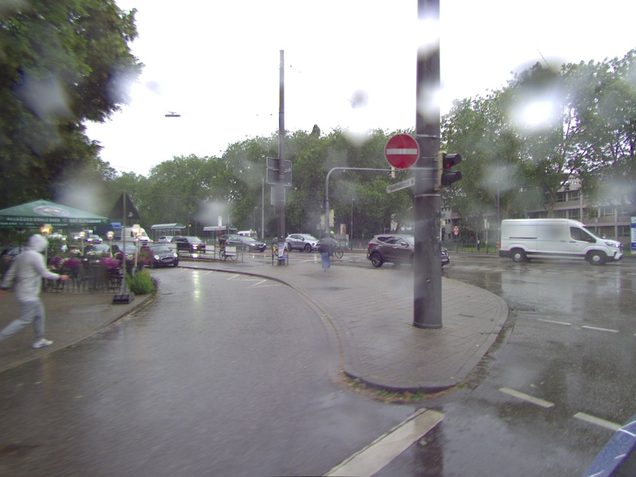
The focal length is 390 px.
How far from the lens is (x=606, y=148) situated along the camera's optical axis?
4229 cm

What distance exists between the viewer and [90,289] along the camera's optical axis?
12.7m

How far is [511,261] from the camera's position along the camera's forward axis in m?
23.0

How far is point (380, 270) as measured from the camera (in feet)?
57.2

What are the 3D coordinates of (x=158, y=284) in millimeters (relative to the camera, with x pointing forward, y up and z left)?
(15277, -1705, 6200)

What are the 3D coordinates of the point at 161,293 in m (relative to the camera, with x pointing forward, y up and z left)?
(13.70, -1.85, 5.45)

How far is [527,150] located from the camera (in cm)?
4782

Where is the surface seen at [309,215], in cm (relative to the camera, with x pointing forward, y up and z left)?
(6930, 386, 150)

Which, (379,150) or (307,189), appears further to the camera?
(307,189)

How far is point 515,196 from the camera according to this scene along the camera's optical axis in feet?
167

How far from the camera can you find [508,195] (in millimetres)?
51347

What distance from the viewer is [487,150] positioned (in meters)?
58.1

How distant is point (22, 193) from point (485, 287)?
1669 inches

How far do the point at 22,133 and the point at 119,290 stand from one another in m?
5.32

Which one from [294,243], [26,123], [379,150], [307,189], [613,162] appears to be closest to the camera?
[379,150]

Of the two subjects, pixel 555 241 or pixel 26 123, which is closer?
pixel 26 123

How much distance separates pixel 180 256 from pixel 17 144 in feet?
70.1

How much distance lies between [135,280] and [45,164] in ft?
13.3

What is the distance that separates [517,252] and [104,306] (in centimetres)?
2143

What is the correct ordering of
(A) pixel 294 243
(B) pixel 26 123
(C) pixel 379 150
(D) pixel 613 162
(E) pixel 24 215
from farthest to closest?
(D) pixel 613 162
(A) pixel 294 243
(E) pixel 24 215
(B) pixel 26 123
(C) pixel 379 150

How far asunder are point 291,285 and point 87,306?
605 cm

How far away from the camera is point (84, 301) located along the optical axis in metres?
10.7
